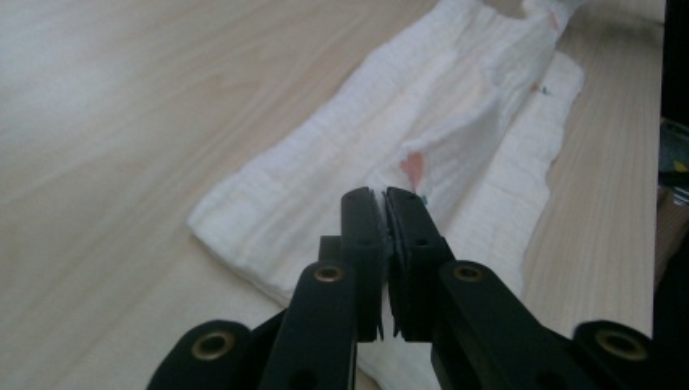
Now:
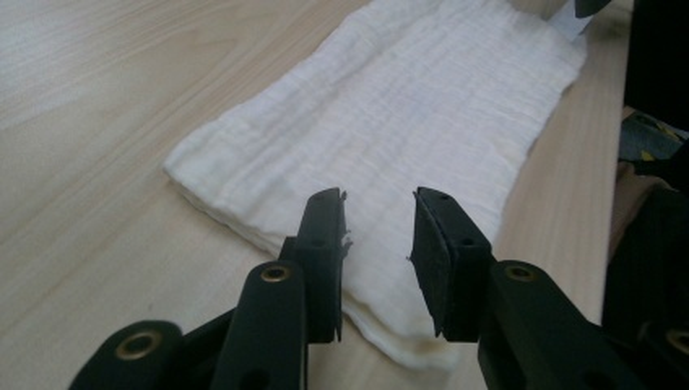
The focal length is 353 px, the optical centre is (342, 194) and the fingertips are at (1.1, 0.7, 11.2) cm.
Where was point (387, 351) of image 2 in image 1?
out of view
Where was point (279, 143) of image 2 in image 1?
[300, 194]
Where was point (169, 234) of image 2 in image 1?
[196, 293]
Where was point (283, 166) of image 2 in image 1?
[304, 219]
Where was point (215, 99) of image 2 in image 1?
[237, 150]
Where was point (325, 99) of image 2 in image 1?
[347, 145]
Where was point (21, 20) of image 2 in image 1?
[58, 74]
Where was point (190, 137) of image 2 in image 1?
[213, 192]
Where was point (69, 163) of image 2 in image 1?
[98, 219]
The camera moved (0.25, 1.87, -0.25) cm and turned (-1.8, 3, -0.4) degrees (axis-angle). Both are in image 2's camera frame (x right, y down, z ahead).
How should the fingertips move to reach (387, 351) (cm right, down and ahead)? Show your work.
In image 1: out of view, so can't triangulate
Depth by eye ≈ 13.2 cm
Right of the camera = (x − centre x) × depth ÷ focal length = (387 − 342) × 13.2 ÷ 353 = 1.7 cm
Down from the camera = (y − centre y) × depth ÷ focal length = (351 − 194) × 13.2 ÷ 353 = 5.9 cm
From the fingertips = (right, down, depth) − fingertips = (1.7, 5.9, 13.2) − (1.1, 0.7, 11.2) = (0.6, 5.2, 2.0) cm
If I closed now, would that point be between the fingertips? no
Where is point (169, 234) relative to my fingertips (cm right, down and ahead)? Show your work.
In image 1: (196, 293)
Lens distortion: small
With the camera's turn undone = (196, 293) rotated by (1.8, -3, 0.4) degrees = (175, 282)
Disparity in y = 282 − 234 = 48 px
Pixels from centre = 282 − 194 = 88 px
Depth = (focal length × move down − pixels from centre × move ahead) ÷ disparity = (353 × 1.87 − 88 × (-0.25)) ÷ 48 = (660.11 − (-22)) ÷ 48 = 682.11 ÷ 48 = 14.2 cm
Right of the camera = (x − centre x) × depth ÷ focal length = (169 − 342) × 14.2 ÷ 353 = -7.0 cm
Down from the camera = (y − centre y) × depth ÷ focal length = (234 − 194) × 14.2 ÷ 353 = 1.6 cm
From the fingertips = (right, down, depth) − fingertips = (-7.0, 1.6, 14.2) − (1.1, 0.7, 11.2) = (-8.1, 0.9, 3.0) cm
If I closed now, would that point be between the fingertips? no
